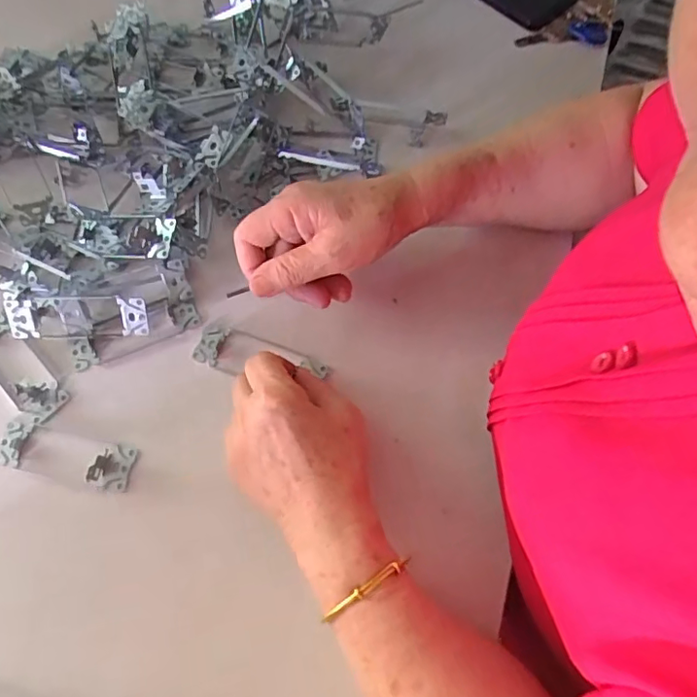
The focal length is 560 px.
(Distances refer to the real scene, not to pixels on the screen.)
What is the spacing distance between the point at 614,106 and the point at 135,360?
1.389ft

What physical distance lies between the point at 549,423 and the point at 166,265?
0.315m

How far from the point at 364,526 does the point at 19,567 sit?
0.250 meters

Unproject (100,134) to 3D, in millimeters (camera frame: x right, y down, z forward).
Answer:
(-235, -203, 522)

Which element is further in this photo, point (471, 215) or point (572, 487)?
point (471, 215)

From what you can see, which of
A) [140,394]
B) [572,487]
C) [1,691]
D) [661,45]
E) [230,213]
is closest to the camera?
[572,487]

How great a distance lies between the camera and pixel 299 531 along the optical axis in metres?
0.330

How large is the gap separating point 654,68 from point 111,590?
3.250 ft

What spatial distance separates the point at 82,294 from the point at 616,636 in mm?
419

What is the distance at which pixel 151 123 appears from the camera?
0.492 metres

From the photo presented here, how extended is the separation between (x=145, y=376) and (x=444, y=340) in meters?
0.243

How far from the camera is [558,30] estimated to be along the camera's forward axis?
0.569 meters

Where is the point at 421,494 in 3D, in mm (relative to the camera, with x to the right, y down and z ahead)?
(52, 104, 397)

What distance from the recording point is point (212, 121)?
1.734 feet

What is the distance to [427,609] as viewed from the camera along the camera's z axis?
12.57 inches

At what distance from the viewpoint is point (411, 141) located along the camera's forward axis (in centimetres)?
52.4

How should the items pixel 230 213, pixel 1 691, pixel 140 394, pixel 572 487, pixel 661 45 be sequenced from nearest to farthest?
pixel 572 487
pixel 1 691
pixel 140 394
pixel 230 213
pixel 661 45

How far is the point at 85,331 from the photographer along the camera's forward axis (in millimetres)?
447

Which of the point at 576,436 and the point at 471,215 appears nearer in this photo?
the point at 576,436

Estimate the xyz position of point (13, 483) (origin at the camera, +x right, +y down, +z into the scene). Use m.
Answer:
(-0.250, 0.101, 0.406)

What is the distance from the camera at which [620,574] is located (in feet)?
0.752

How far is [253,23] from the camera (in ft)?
1.752

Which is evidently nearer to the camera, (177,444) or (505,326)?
(177,444)
